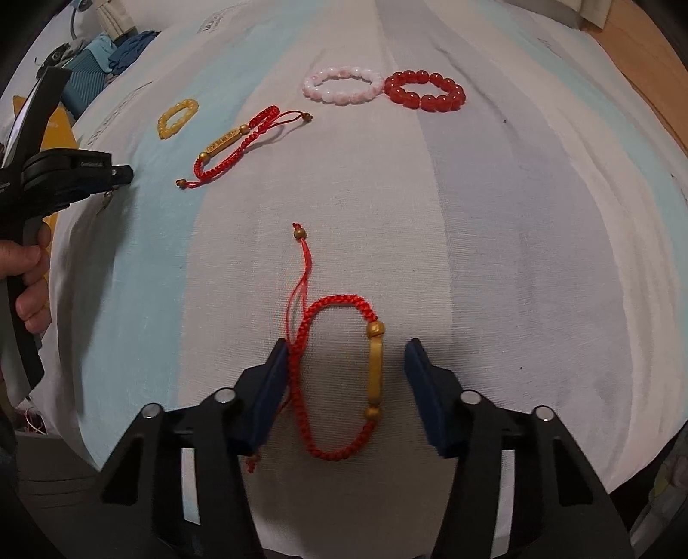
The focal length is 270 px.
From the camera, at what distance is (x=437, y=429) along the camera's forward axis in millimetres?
69

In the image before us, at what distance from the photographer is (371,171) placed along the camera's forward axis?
0.150 m

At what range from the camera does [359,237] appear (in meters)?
0.135

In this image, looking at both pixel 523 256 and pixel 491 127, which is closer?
pixel 523 256

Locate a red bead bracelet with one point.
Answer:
(426, 90)

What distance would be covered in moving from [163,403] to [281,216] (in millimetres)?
129

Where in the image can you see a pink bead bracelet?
(343, 84)

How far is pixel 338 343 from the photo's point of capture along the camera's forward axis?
0.385 ft

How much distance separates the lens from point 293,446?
102 millimetres

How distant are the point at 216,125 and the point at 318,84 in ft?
0.327

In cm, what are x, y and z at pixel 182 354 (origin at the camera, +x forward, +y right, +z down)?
(11.9, -9.1, 4.0)

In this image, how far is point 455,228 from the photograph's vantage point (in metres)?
0.134

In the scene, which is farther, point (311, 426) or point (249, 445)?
point (311, 426)

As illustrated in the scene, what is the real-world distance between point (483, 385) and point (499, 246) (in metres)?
0.075

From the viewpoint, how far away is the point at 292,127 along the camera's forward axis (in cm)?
16.9

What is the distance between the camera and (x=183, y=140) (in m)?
0.181

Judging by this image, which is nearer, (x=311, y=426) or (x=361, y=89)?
(x=311, y=426)

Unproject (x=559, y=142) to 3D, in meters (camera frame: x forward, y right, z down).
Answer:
(0.162, 0.193, -0.128)

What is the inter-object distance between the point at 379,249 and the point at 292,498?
0.436ft

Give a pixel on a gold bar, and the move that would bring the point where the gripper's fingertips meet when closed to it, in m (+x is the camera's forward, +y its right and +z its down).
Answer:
(376, 371), offset (-0.018, 0.010, 0.003)
